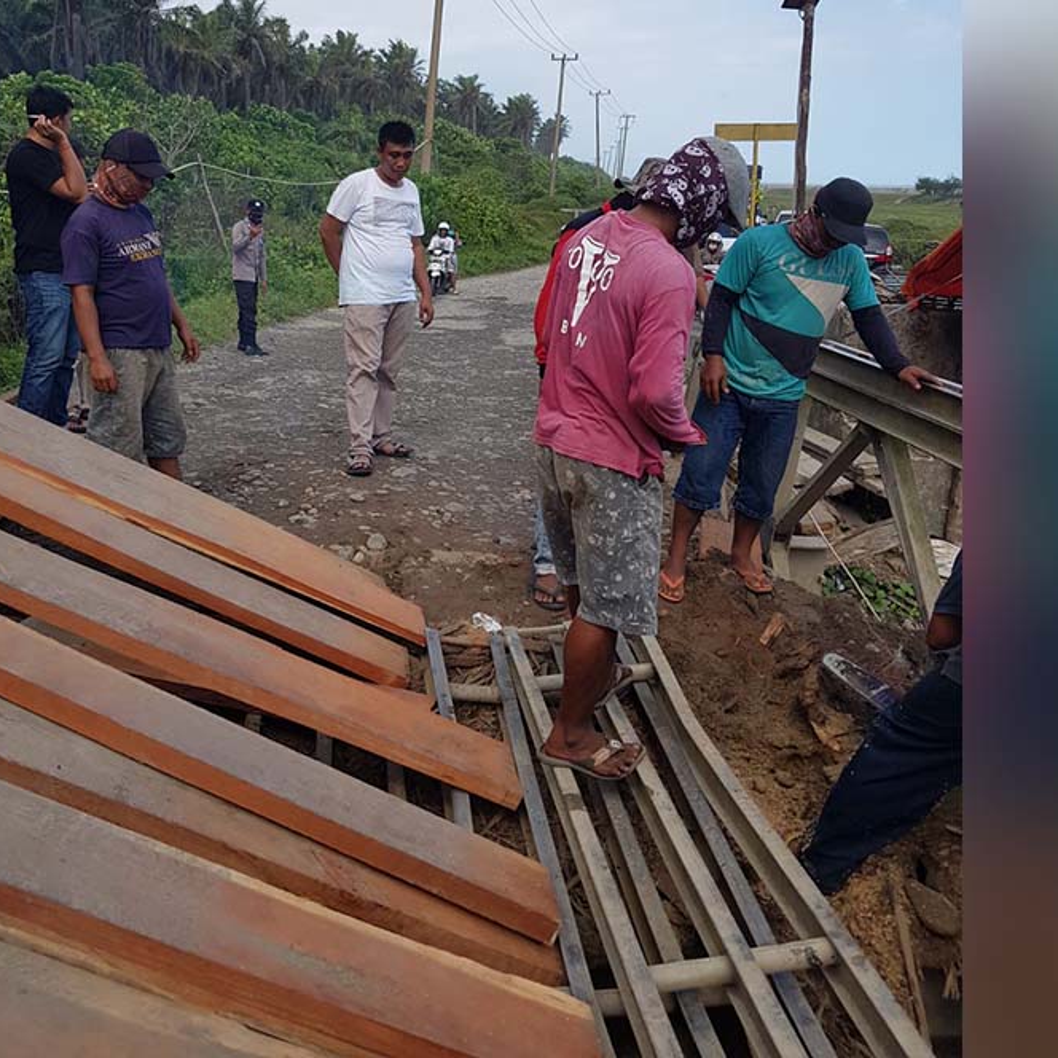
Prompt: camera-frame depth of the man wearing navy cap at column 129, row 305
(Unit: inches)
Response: It's roughly 192.0 in from the lens.

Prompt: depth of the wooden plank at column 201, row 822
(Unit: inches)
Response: It's roughly 116.4 in from the lens.

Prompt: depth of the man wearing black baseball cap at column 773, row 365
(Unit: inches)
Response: It's roughly 190.4 in from the lens.

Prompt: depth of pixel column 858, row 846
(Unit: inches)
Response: It's roughly 141.5 in from the lens.

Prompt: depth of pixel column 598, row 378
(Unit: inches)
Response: It's roughly 140.8 in from the lens.

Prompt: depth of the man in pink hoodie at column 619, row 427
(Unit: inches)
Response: It's roughly 141.2 in from the lens.

